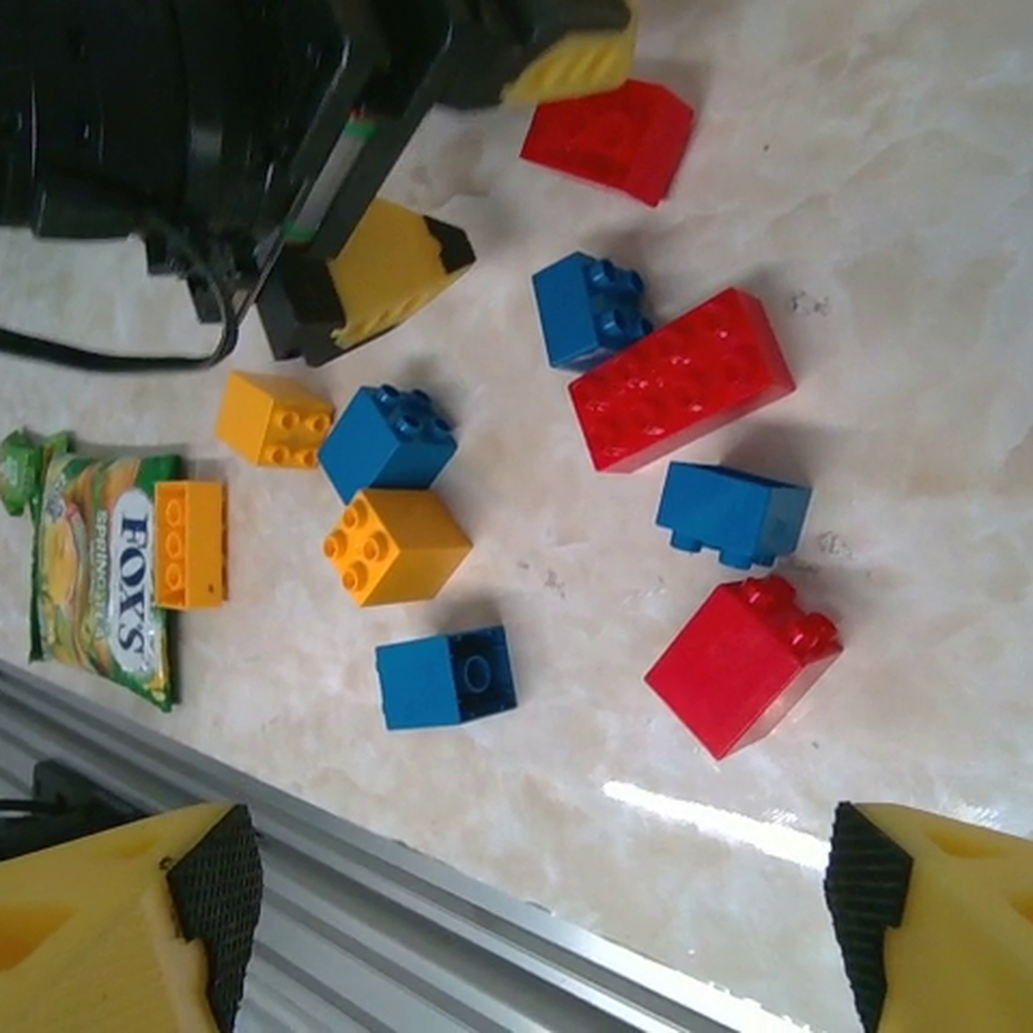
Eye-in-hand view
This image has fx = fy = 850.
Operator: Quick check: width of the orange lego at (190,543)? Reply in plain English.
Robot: My estimate is 3.7 cm.
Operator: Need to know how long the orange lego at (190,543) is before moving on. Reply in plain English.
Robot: 6.3 cm.
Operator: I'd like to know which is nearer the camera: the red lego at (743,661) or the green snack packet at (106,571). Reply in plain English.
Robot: The red lego, by the look of it.
